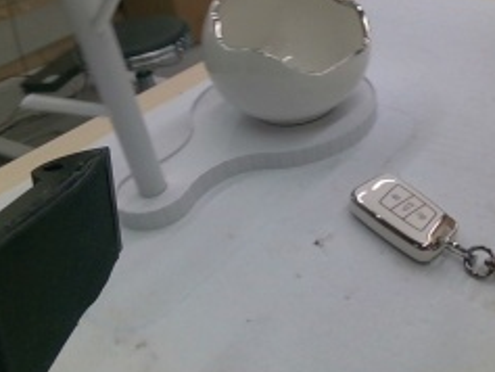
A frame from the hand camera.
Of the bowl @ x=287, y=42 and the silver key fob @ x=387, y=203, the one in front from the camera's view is the silver key fob.
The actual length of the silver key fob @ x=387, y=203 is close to 2.5 inches.
